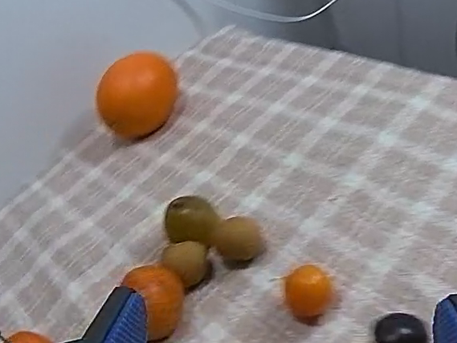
Could you tell me the width of the small orange fruit at (136, 92)? Roughly is fine.
About 7 centimetres.
